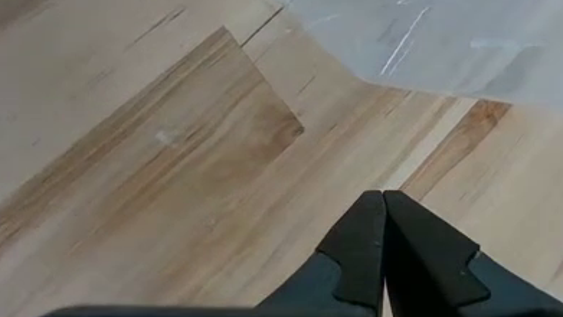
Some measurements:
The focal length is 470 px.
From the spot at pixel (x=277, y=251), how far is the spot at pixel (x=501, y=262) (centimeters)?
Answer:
Close to 11.2 centimeters.
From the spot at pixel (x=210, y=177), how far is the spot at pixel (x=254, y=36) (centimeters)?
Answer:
Close to 4.8 centimeters.
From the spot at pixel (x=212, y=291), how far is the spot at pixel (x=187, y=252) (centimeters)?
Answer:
Close to 1.6 centimeters.
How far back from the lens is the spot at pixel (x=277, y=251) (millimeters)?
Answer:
166 millimeters, roughly.
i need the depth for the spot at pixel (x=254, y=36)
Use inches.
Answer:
Close to 6.1 inches.
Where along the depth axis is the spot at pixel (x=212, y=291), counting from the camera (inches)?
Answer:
It's 6.3 inches away.
